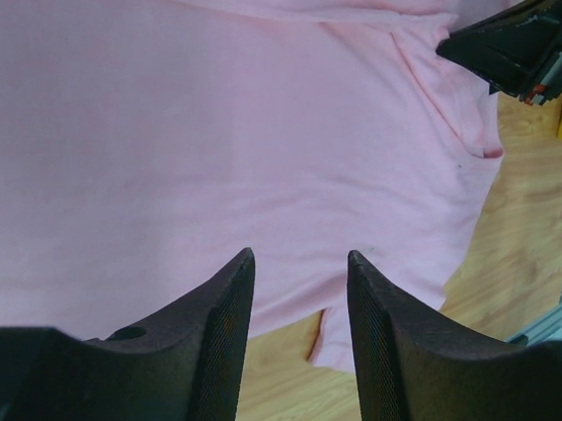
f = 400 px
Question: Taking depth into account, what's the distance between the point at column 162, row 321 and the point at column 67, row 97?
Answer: 17.5 centimetres

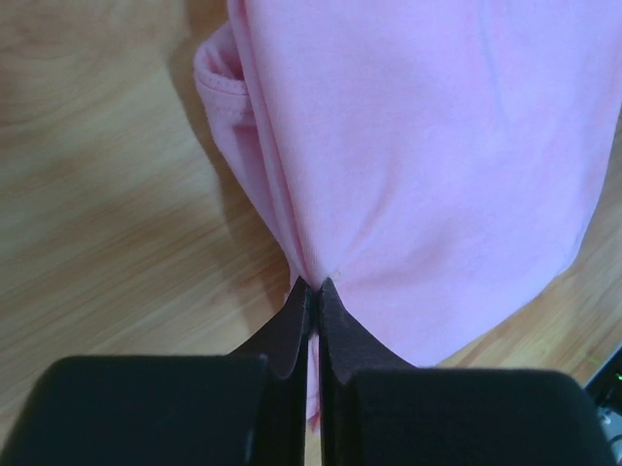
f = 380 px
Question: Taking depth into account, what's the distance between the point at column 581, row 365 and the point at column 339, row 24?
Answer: 52.0 centimetres

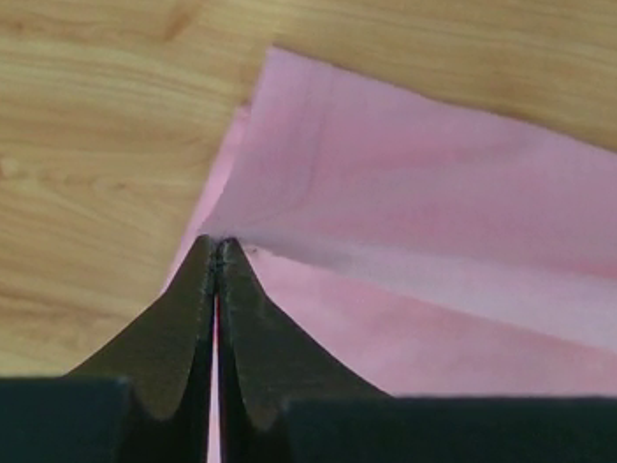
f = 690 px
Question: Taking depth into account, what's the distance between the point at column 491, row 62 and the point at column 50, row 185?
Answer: 16.1 centimetres

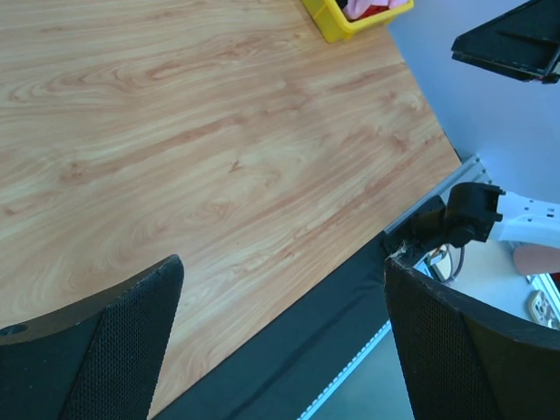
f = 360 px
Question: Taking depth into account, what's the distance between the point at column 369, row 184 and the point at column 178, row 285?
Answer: 52.3 centimetres

